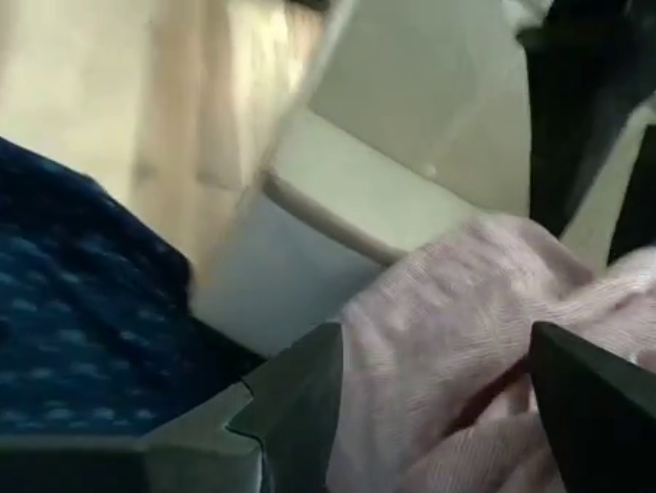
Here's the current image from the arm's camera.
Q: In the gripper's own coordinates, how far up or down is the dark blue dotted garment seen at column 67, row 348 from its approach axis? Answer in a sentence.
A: According to the wrist camera, the dark blue dotted garment sits relative to the claw's center line at 2.0 in down.
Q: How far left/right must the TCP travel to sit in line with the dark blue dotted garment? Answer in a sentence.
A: Measured sideways from the fingers, the position of the dark blue dotted garment is 5.9 in to the left.
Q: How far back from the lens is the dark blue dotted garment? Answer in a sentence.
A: From the lens, the dark blue dotted garment is about 8.0 in away.
